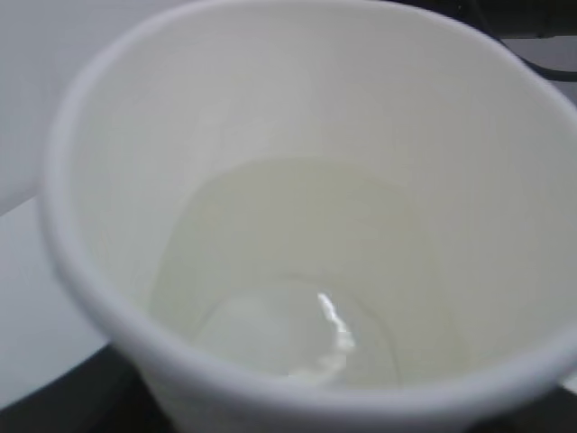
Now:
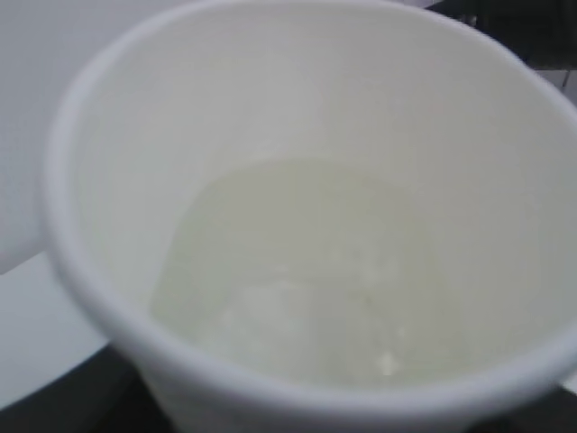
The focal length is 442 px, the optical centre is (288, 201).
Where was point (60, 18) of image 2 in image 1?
out of view
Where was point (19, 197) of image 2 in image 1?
out of view
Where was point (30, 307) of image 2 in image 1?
out of view
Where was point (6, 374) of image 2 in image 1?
out of view
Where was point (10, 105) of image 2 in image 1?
out of view
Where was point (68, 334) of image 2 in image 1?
out of view
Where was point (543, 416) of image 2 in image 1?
on the gripper
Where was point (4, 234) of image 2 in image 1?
out of view
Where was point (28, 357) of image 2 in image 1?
out of view
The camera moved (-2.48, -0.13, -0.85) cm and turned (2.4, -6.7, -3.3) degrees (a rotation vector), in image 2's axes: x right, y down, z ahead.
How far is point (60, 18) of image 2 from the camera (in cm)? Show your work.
In image 1: out of view, so can't triangulate
Depth by eye ≈ 39.9 cm
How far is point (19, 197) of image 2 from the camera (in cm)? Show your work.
In image 1: out of view, so can't triangulate
Depth by eye ≈ 41.4 cm
